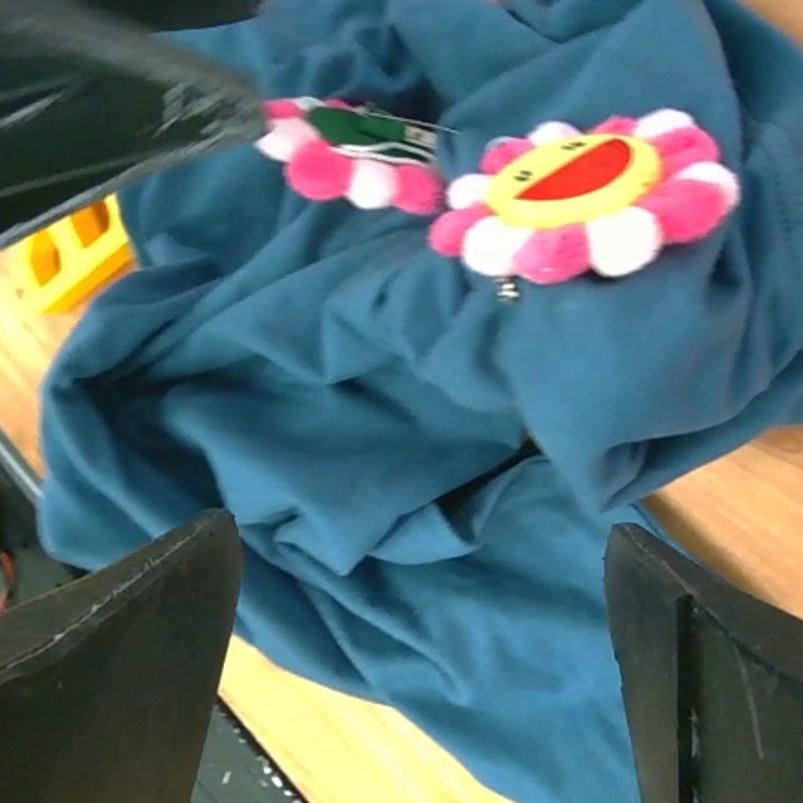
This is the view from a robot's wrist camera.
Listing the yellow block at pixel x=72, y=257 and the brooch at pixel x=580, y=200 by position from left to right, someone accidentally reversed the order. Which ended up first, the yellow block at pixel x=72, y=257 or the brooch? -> the brooch
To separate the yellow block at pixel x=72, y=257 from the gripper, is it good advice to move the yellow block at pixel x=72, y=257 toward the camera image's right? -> no
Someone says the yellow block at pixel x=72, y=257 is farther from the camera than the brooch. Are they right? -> yes
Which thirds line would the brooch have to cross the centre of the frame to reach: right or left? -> left
